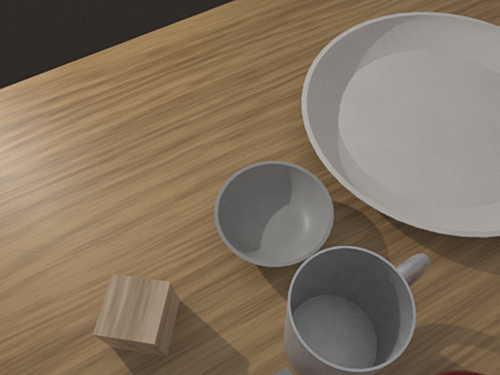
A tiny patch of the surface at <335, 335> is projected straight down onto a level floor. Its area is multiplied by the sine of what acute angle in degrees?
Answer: 90 degrees
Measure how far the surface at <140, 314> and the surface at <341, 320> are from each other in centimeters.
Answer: 14.6 cm
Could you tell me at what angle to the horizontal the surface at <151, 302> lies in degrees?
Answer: 0 degrees
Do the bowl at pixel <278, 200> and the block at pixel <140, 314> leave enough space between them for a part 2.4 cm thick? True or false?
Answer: true
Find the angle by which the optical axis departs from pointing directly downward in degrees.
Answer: 31 degrees
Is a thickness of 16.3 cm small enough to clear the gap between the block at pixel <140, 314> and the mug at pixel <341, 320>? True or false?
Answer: false
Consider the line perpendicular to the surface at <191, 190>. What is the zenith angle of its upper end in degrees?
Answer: 0 degrees
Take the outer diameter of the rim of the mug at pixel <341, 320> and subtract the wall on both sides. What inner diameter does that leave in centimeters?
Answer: 6.8 cm
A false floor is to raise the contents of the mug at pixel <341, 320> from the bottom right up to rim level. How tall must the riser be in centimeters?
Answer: 9.0 cm
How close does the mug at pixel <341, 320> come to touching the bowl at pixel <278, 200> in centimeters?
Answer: 2.0 cm
